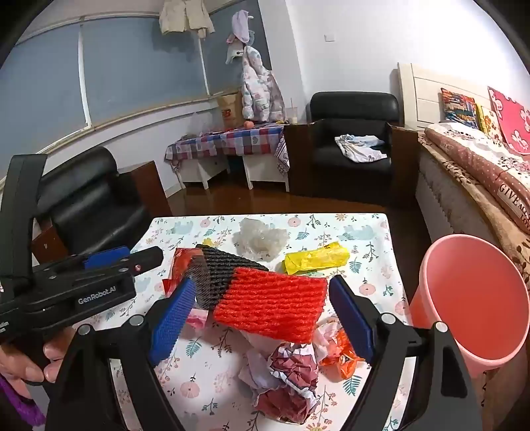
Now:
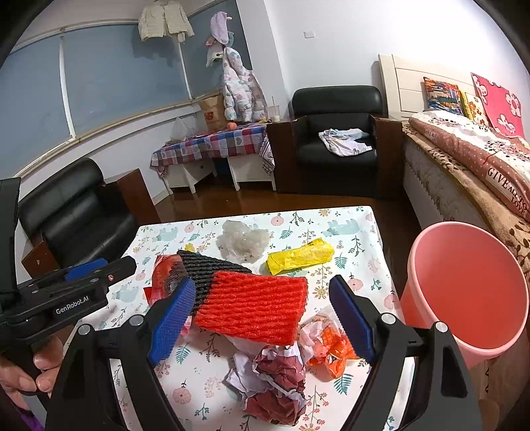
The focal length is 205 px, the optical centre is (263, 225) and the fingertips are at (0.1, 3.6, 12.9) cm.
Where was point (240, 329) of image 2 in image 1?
[260, 326]
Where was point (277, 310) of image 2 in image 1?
[297, 309]
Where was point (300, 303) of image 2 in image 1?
[320, 303]
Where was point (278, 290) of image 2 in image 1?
[299, 289]
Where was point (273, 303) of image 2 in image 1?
[294, 301]
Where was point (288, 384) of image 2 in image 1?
[302, 382]
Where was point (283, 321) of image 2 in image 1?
[302, 320]
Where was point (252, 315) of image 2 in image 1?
[273, 312]
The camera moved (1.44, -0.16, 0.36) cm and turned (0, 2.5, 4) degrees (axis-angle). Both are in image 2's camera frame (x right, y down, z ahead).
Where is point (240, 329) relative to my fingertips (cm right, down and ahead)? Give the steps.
In image 1: (260, 326)
Lens distortion: too large to triangulate
Depth: about 14.4 cm
Right of the camera: about -1.7 cm
Down from the camera: about 8.2 cm
From the fingertips = (right, down, depth) - fingertips = (-1.7, 8.2, 14.4) - (0.1, 3.6, 12.9) = (-1.8, 4.6, 1.5) cm
Between the fingers? no
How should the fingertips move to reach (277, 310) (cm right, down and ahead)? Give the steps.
In image 1: (297, 309)
Lens distortion: too large to triangulate
Depth: about 14.9 cm
Right of the camera: about 1.1 cm
Down from the camera: about 6.7 cm
From the fingertips = (right, down, depth) - fingertips = (1.1, 6.7, 14.9) - (0.1, 3.6, 12.9) = (1.0, 3.1, 2.0) cm
Between the fingers? no
